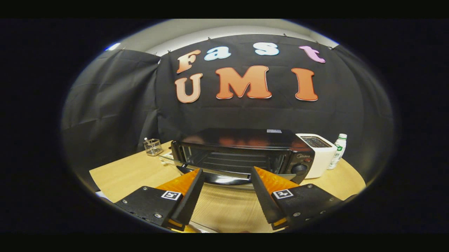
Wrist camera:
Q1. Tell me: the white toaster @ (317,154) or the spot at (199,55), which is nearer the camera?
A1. the white toaster @ (317,154)

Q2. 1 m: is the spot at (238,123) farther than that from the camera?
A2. no

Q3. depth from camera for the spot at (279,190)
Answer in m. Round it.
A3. 0.08 m

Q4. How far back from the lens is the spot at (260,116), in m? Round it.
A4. 0.69 m

